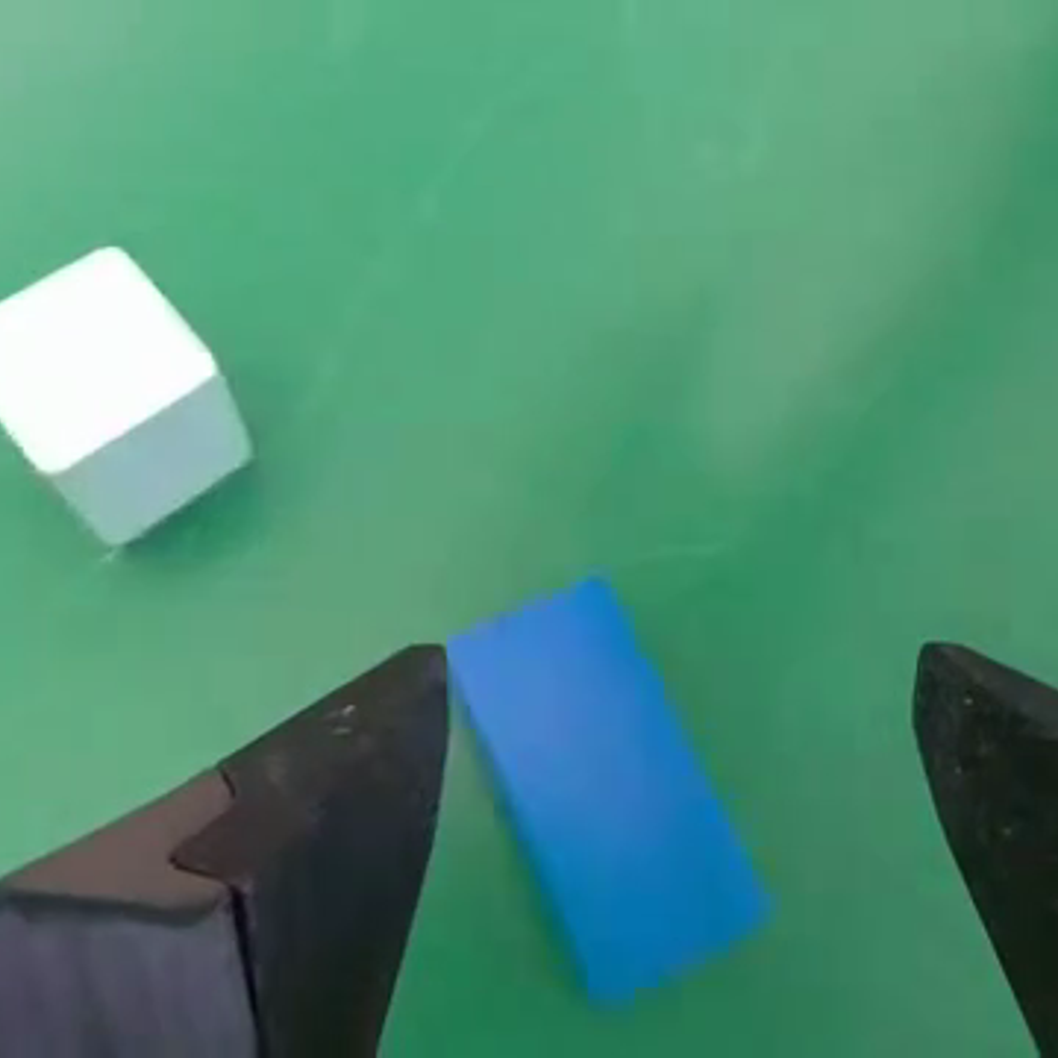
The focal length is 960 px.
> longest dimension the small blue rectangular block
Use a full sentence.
At its longest, the small blue rectangular block measures roughly 60 millimetres.
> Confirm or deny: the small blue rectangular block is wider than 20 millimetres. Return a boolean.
true
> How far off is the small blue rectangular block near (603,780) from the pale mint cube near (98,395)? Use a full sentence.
The small blue rectangular block lies at a distance from the pale mint cube of about 94 millimetres.
